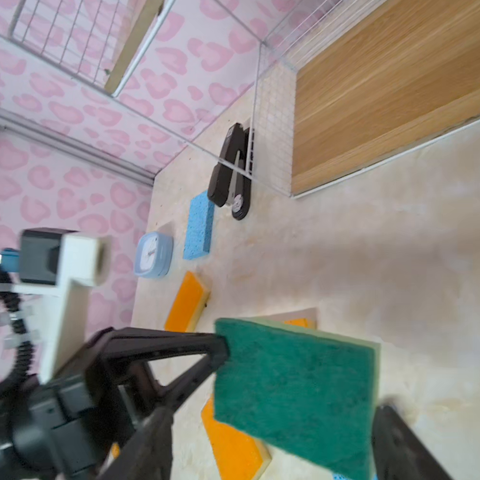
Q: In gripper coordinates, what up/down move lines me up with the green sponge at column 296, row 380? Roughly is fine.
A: down: 73 millimetres
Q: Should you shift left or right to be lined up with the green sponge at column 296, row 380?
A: right
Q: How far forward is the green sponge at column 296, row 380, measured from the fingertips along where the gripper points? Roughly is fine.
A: 79 millimetres
